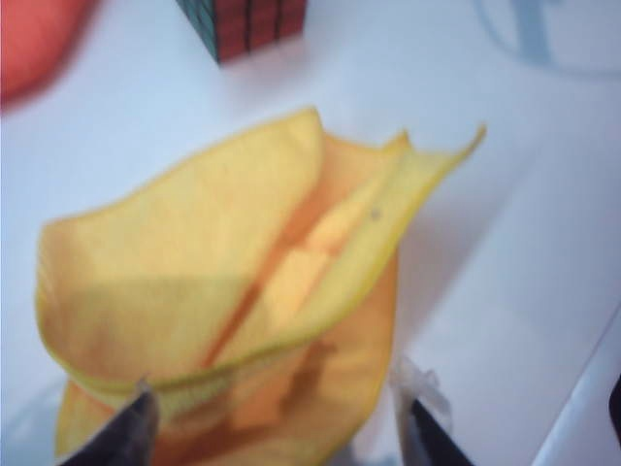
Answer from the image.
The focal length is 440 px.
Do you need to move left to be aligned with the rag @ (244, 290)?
yes
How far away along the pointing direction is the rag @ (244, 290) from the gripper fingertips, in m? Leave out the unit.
0.083
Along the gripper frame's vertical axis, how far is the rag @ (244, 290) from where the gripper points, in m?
down: 0.029
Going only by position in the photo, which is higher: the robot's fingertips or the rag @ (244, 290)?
the rag @ (244, 290)
